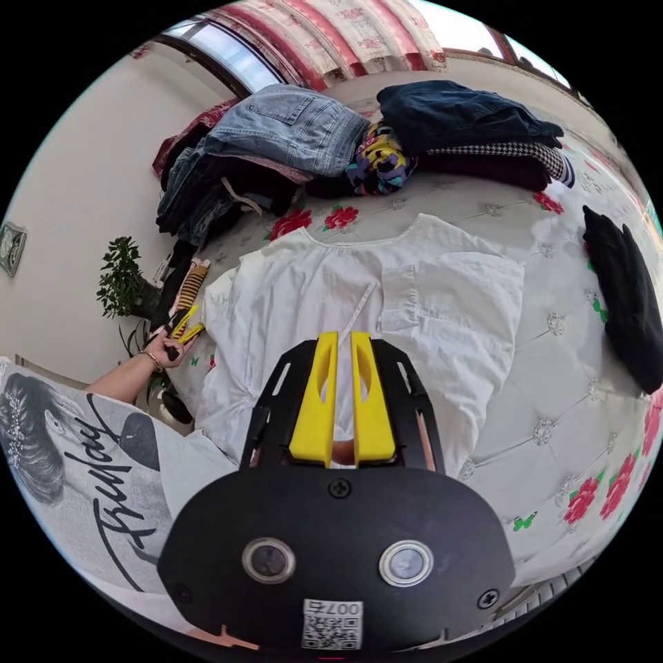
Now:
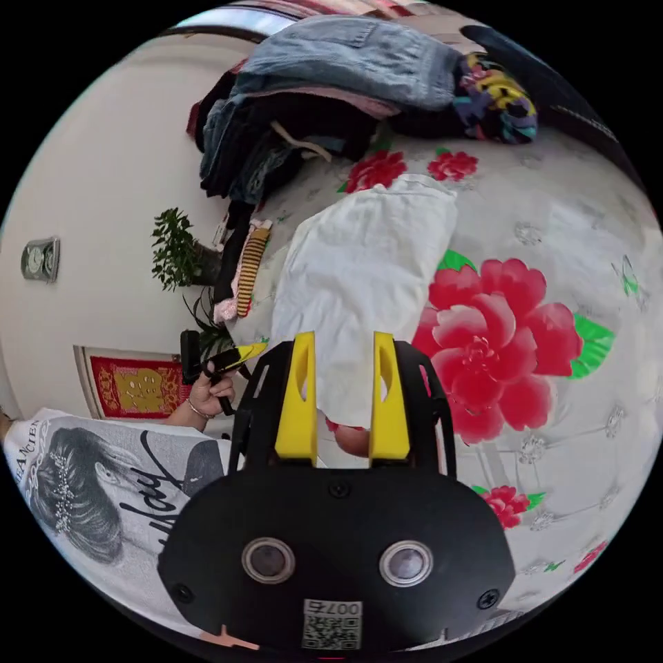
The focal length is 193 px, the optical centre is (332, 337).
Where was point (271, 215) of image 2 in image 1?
[210, 256]
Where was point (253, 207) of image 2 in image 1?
[195, 248]
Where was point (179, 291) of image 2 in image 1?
[117, 320]
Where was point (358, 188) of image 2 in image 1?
[278, 236]
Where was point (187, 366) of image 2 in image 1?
moved
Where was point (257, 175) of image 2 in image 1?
[203, 220]
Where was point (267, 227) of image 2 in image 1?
[206, 266]
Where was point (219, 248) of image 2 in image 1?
[159, 285]
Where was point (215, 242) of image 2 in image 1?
[156, 278]
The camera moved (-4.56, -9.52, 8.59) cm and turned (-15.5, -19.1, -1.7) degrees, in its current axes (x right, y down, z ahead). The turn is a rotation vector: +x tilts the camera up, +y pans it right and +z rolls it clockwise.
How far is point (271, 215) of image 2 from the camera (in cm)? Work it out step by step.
In image 1: (210, 256)
Lens distortion: too large to triangulate
Estimated depth ~ 61.3 cm
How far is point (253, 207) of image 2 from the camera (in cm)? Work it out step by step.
In image 1: (195, 248)
Lens distortion: too large to triangulate
Estimated depth ~ 74.9 cm
